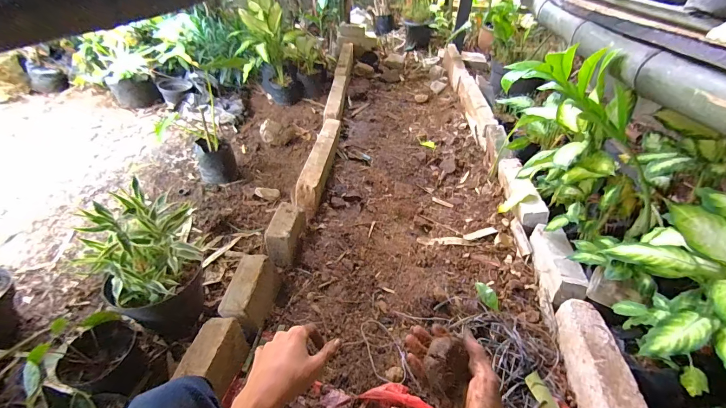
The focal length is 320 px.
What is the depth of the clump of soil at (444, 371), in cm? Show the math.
Edge pixels: (443, 336), (452, 407)
Physical span ≈ 8.8 cm
Span in the image = √((452 − 443)² + (407 − 336)²) = 72 px
Depth = focal length × physical span / span in the image = 320 × 8.8 / 72 = 39.1 cm
